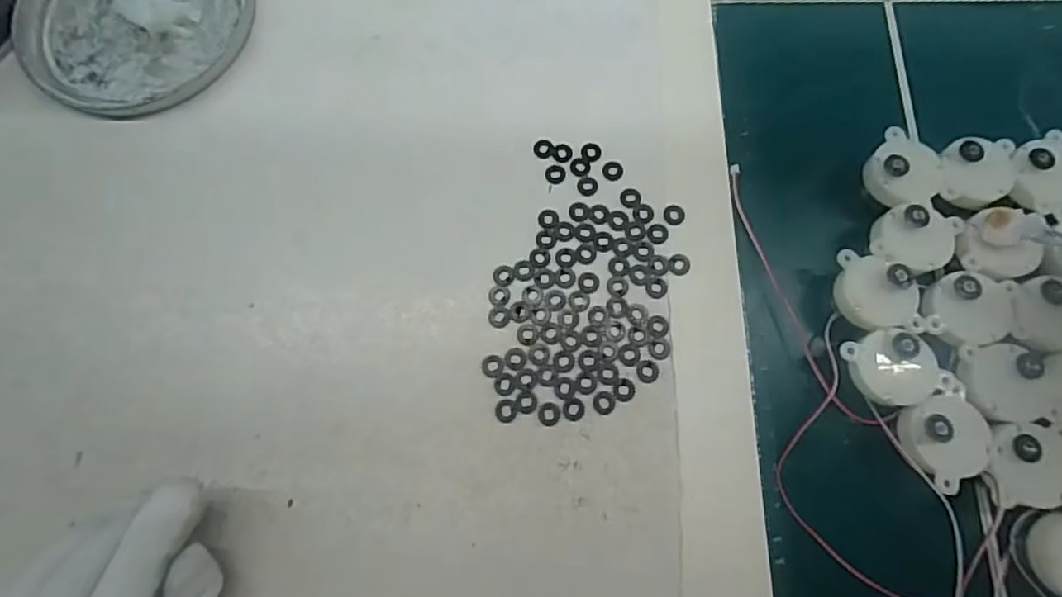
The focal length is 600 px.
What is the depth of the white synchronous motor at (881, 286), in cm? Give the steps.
Edges: (832, 291), (919, 291)
True span ~ 3.9 cm
Span in the image = 919 - 832 = 87 px
Distance from the camera = focal length * true span / span in the image = 600 * 3.9 / 87 = 26.9 cm
